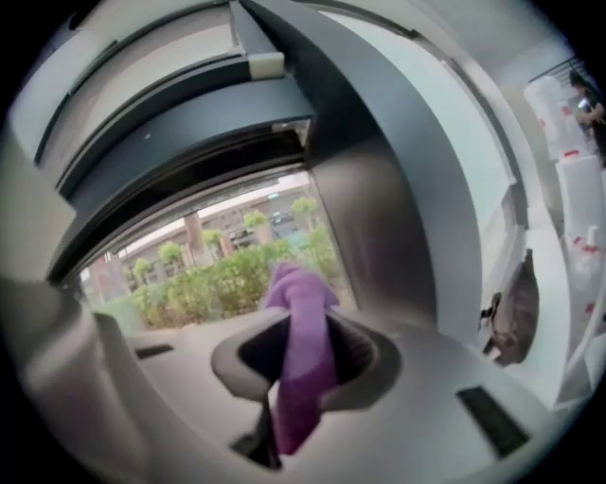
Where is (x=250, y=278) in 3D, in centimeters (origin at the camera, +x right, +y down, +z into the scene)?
(-7.0, 4.9, 17.3)

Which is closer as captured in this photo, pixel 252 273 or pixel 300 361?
pixel 300 361

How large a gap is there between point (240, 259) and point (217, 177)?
3.99 inches

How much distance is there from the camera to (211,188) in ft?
0.478

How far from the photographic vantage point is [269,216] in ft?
0.575

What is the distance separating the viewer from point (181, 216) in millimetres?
156

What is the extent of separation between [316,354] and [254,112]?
0.580 ft

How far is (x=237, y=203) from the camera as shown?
0.169 meters

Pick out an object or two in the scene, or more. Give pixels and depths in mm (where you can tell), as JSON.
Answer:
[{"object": "cloth", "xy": [301, 351], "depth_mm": 76}, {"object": "glass", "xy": [207, 274]}]

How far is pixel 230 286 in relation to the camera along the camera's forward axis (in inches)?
6.69

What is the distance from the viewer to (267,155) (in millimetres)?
140

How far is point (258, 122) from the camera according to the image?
0.087 m

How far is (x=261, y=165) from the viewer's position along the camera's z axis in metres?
0.147

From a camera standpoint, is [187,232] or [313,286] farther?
[187,232]

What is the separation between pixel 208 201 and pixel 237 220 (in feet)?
0.153

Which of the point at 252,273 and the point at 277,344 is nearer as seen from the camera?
the point at 277,344

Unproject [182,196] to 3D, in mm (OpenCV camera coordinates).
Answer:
(-143, -51, 132)

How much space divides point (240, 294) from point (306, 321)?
12.2 cm
